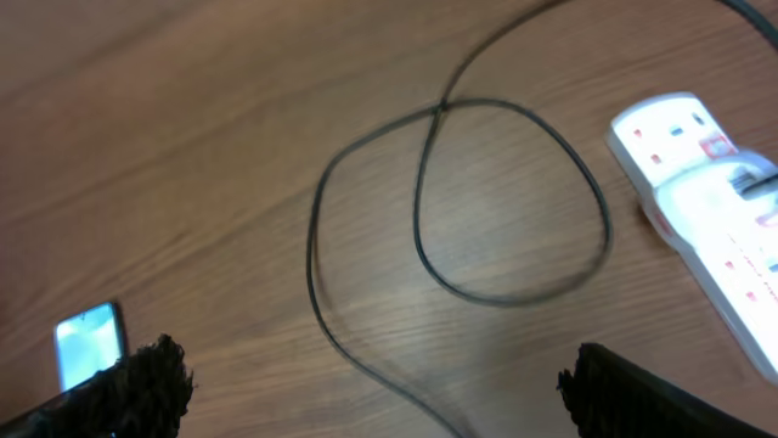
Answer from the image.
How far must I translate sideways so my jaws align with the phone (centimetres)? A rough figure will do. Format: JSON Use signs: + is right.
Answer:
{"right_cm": -30}
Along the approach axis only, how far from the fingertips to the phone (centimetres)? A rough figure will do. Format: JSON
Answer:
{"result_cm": 23}
